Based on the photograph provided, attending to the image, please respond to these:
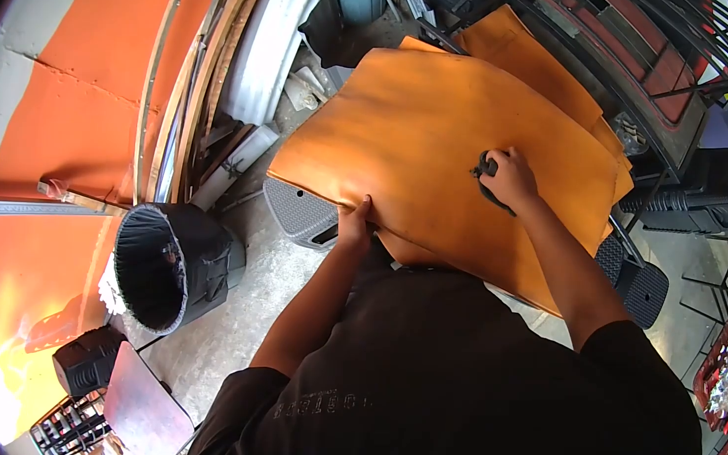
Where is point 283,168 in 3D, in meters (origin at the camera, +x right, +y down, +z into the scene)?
(-0.198, -0.142, 0.717)

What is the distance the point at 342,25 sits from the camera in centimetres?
149.9

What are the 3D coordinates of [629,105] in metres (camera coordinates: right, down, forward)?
(1.052, -0.523, 0.813)

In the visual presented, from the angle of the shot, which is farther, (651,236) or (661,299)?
(651,236)

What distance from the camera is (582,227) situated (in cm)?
62.1

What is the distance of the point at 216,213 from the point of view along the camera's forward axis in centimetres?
167.0

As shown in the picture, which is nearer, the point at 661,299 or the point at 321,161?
the point at 321,161

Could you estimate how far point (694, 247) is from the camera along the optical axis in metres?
1.216

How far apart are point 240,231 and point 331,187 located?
119.7 cm

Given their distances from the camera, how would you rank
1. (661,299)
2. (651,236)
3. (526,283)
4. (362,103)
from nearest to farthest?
1. (526,283)
2. (362,103)
3. (661,299)
4. (651,236)

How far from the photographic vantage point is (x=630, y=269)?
878 mm

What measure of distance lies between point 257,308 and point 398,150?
1414mm

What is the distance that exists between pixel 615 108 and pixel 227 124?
2390 millimetres

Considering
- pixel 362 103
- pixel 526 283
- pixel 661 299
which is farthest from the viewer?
pixel 661 299

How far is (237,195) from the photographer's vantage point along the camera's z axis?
167.2 cm

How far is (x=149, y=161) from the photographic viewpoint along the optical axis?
137.8 centimetres

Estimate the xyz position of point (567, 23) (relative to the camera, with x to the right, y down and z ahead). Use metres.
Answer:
(1.213, -1.339, 1.286)

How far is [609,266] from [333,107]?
2.893ft

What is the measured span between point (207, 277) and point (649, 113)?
6.623ft

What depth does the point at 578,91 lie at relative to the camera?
36.94 inches

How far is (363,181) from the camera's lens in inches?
26.42

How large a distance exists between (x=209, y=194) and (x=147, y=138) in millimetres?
526
